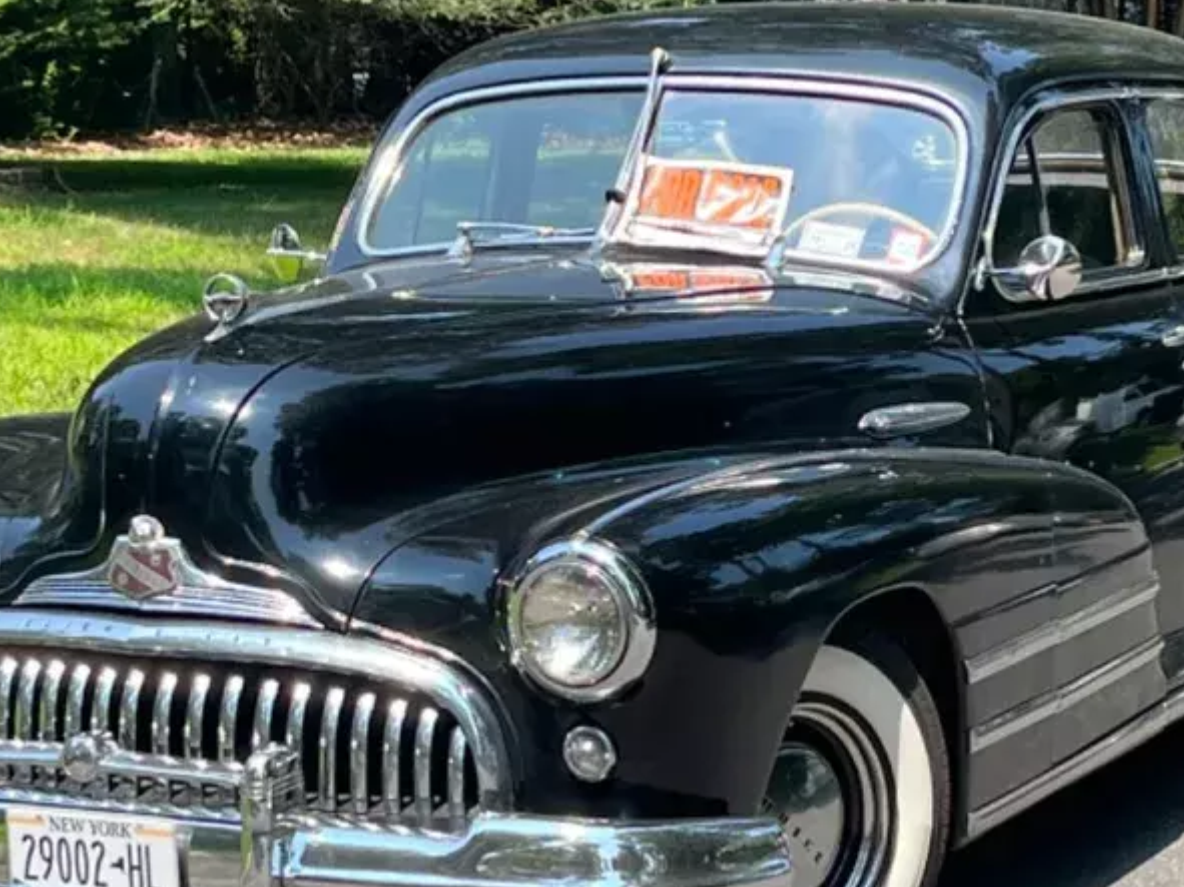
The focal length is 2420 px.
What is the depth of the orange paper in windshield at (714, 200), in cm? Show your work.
Edge pixels: (626, 201), (786, 213)
Real size ≈ 33.2 cm
Apparent size = √((786 − 626)² + (213 − 201)²) = 160 px
Distance from the camera = focal length × real size ÷ apparent size = 2420 × 33.2 ÷ 160 = 502.1 cm
